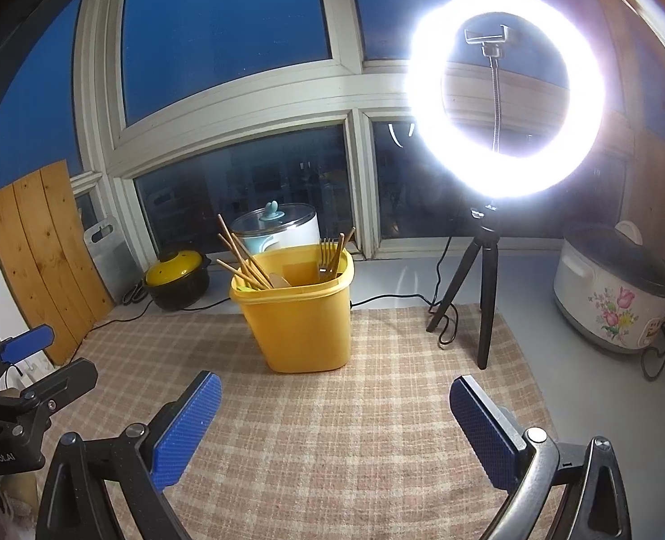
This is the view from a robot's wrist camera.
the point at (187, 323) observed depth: 19.4 in
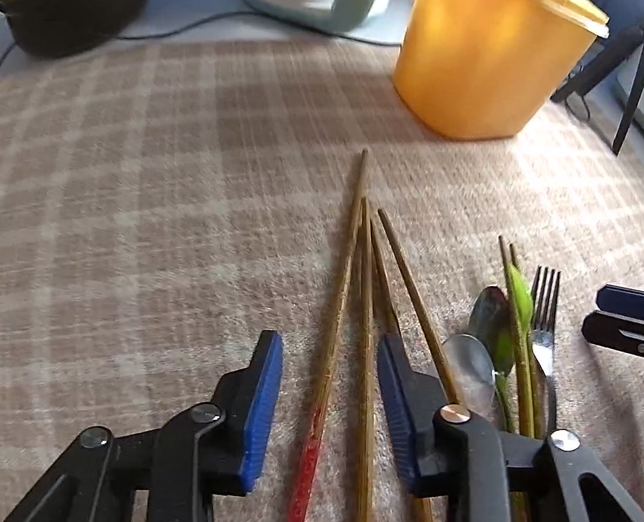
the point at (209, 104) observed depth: 9.2 in
